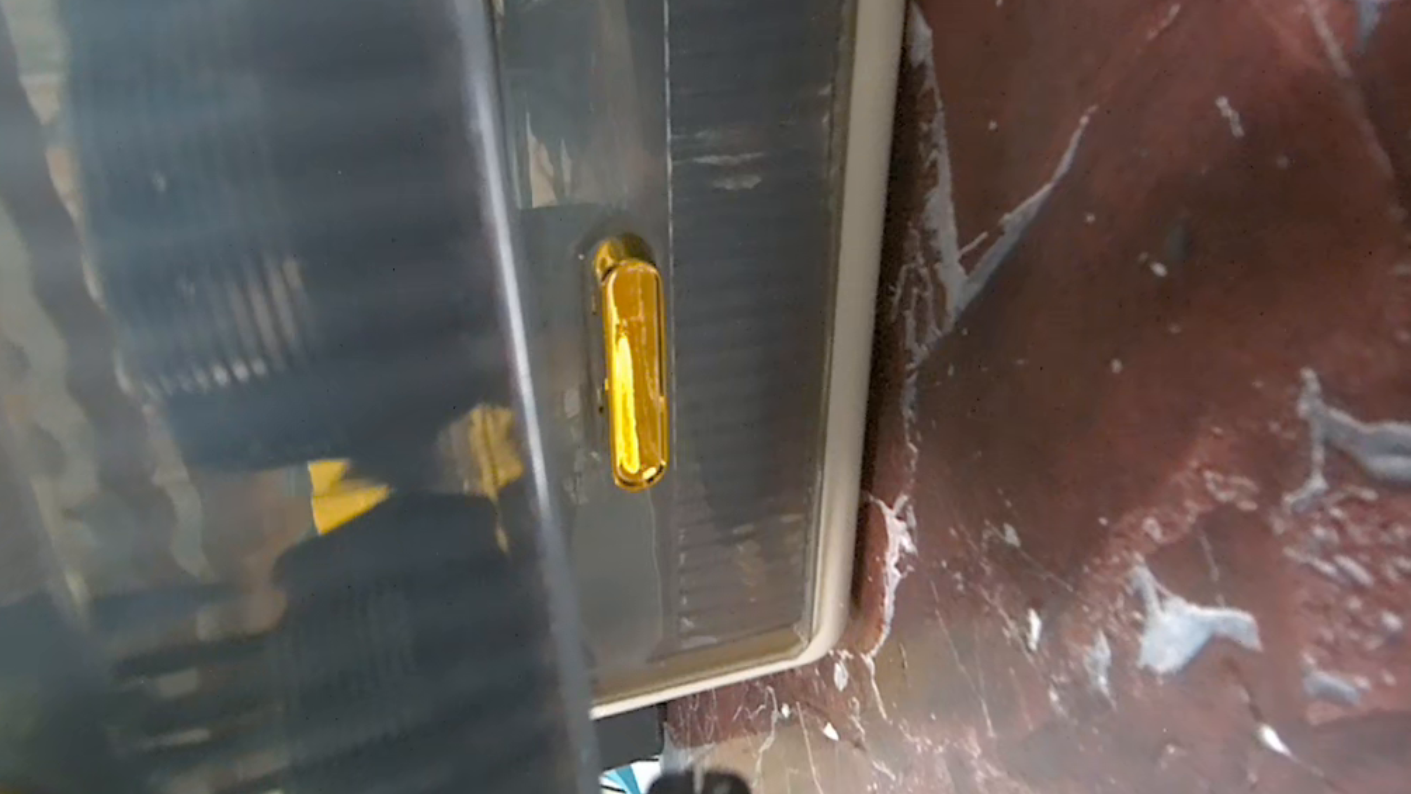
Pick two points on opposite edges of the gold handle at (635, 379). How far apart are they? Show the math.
Real size ≈ 5.0 cm
Edges: (626, 236), (642, 490)
Apparent size = sqrt((642 - 626)^2 + (490 - 236)^2) = 255 px
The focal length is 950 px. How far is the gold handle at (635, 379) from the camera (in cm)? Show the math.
Distance = focal length * real size / apparent size = 950 * 5.0 / 255 = 18.6 cm
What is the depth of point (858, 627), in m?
0.254
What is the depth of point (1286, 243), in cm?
10.5
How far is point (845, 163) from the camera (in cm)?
17.9
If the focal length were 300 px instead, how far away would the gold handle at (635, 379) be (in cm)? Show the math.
Distance = focal length * real size / apparent size = 300 * 5.0 / 255 = 5.9 cm
